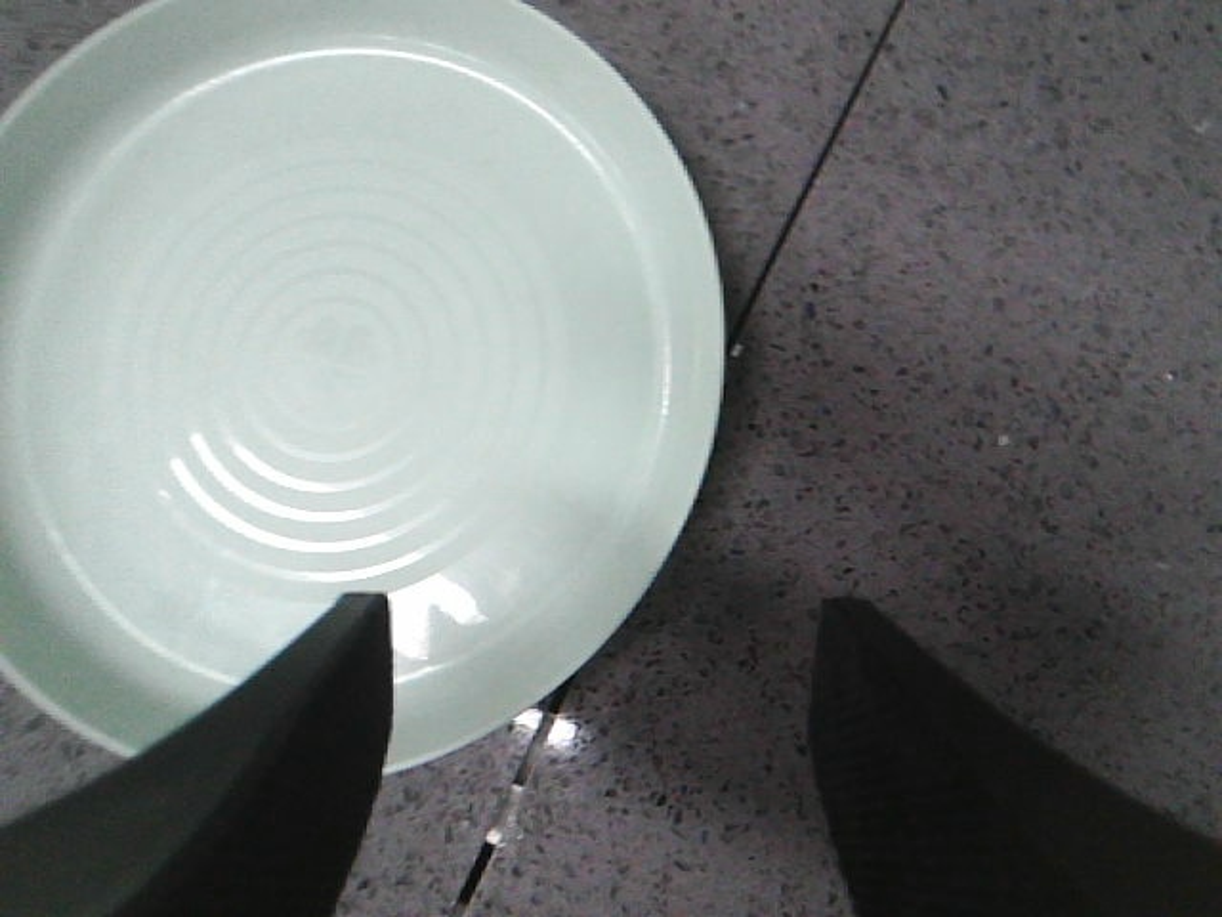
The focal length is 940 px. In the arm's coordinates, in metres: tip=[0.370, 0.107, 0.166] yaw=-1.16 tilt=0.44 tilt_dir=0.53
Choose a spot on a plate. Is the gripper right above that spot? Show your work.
Plate: at (363, 291)
Where the gripper would land: (621, 589)
Gap right in the picture ≈ -0.065 m
Gap up in the picture ≈ 0.070 m
Picture right, in the arm's axes = (cos(yaw), sin(yaw)) = (cos(-1.16), sin(-1.16)) = (0.399, -0.917)
Picture up, in the arm's axes = (-sin(yaw), cos(yaw)) = (0.917, 0.399)
Move = gap right · picture right + gap up · picture up = -0.065 · (0.399, -0.917) + 0.070 · (0.917, 0.399) = (0.038, 0.088) m
New position = tip + move = (0.370, 0.107) + (0.038, 0.088) = (0.408, 0.195) m
Distance to move = √(0.038² + 0.088²) = 0.096 m
Lined up (within 0.02 m)? 0.096 ≥ 0.02, so no
